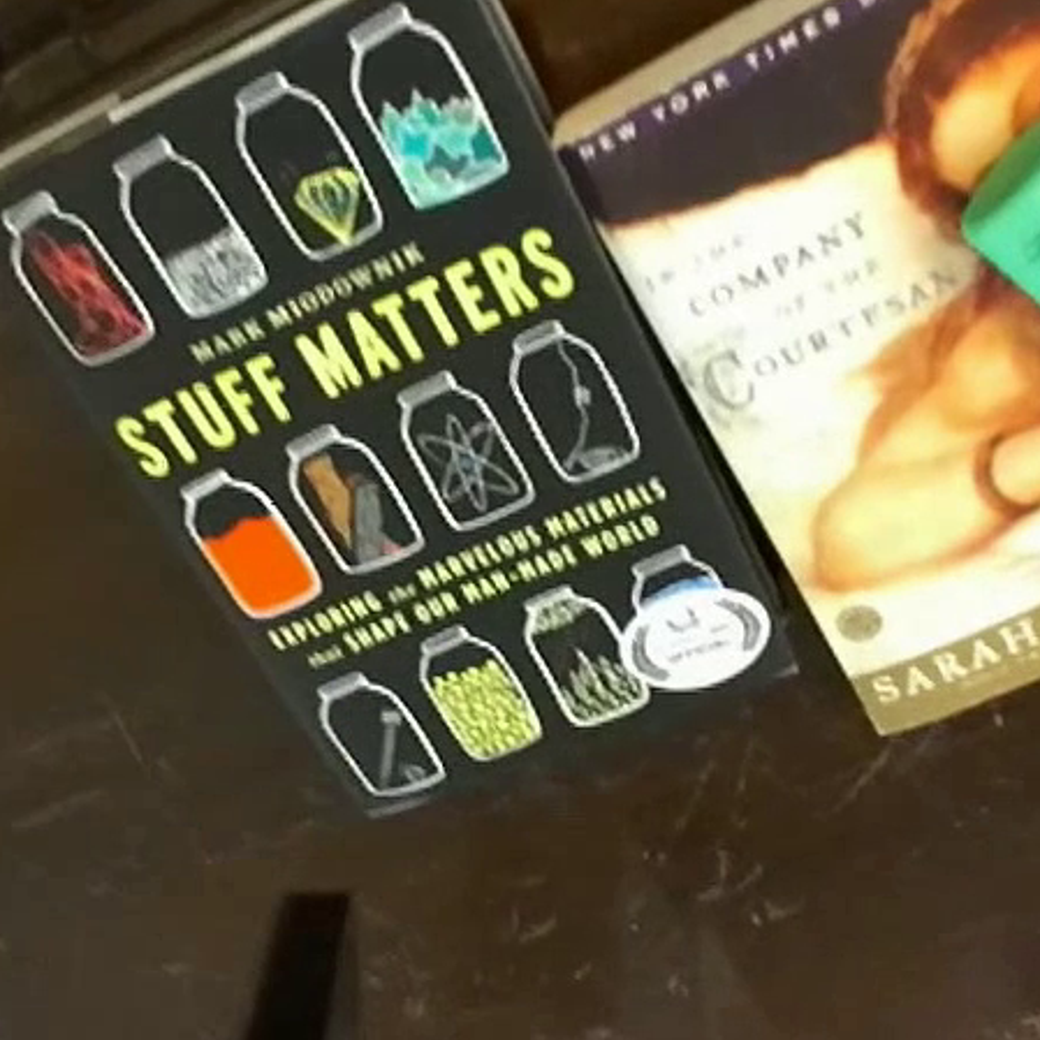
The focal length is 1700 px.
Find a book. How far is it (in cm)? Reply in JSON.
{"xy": [293, 258], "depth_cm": 42.2}
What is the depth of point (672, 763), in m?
0.548
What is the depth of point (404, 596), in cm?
48.2
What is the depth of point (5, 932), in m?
0.614
